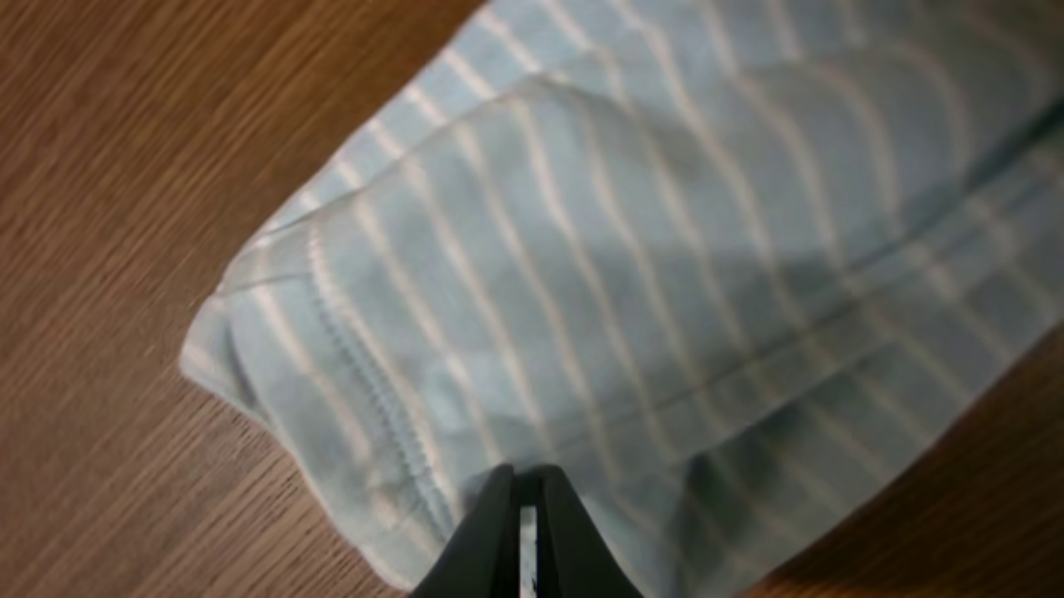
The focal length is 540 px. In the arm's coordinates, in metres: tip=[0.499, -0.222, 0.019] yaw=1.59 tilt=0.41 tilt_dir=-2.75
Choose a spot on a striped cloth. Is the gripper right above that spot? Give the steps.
Striped cloth: pixel (662, 264)
Spot straight below the gripper: (540, 460)
Gap right in the image: about 0.024 m
Gap up in the image: about 0.040 m
Image right, in the arm's axes = (cos(yaw), sin(yaw)) = (cos(1.59), sin(1.59)) = (-0.019, 1.000)
Image up, in the arm's axes = (-sin(yaw), cos(yaw)) = (-1.000, -0.019)
Move = gap right * image right + gap up * image up = 0.024 * (-0.019, 1.000) + 0.040 * (-1.000, -0.019) = (-0.040, 0.023) m
Goal = tip + move = (0.499, -0.222) + (-0.040, 0.023) = (0.459, -0.199) m
Length of the move = sqrt((-0.040)^2 + 0.023^2) = 0.046 m
Lined up (within 0.02 m)? 0.046 >= 0.02, so no
